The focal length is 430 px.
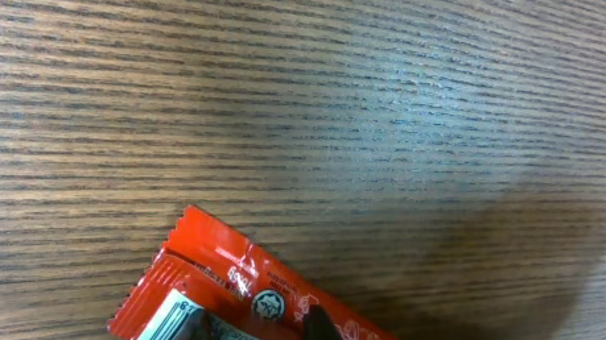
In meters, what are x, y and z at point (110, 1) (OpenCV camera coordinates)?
(-0.034, -0.030, 0.073)

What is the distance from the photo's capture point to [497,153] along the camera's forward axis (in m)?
0.127

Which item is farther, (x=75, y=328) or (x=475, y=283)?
(x=475, y=283)

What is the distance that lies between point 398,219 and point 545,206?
5.9cm

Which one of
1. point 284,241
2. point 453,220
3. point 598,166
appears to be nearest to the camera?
point 284,241

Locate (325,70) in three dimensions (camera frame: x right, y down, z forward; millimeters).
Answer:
(5, -22, 95)

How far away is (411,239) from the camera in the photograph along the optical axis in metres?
0.122

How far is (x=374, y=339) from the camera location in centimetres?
11.8

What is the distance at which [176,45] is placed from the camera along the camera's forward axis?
8.0 centimetres

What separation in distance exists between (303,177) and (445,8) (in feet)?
0.171

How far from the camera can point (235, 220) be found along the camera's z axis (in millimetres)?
96

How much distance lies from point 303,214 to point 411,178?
3.2 cm

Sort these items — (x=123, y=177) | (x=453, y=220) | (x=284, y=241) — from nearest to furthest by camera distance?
(x=123, y=177), (x=284, y=241), (x=453, y=220)

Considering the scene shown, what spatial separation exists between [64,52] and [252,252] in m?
0.056

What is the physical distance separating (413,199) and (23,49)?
3.76 inches

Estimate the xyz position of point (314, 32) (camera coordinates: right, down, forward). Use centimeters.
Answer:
(0.2, -2.9, 9.2)

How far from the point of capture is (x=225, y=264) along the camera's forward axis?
9.4cm

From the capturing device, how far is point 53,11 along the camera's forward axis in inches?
2.74

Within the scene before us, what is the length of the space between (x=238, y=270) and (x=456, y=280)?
7.5 cm

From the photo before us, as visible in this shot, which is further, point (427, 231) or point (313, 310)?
point (427, 231)

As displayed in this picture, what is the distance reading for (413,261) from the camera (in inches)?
4.93

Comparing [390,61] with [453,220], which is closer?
[390,61]

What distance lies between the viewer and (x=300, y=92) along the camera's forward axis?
94 mm
